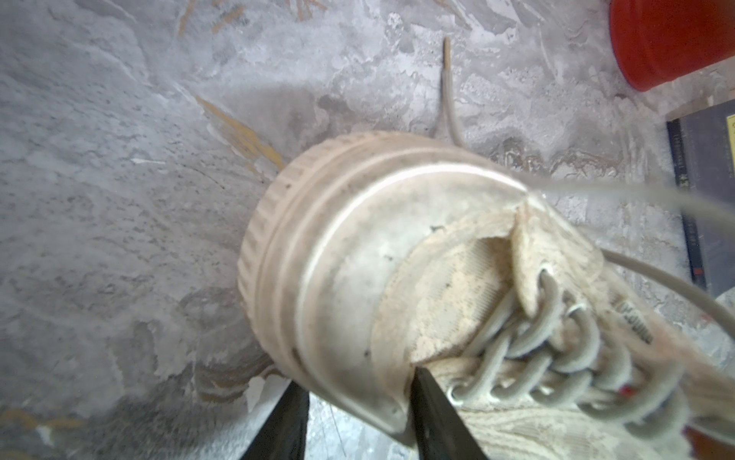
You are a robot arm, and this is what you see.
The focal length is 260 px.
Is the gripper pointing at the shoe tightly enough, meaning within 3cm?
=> No.
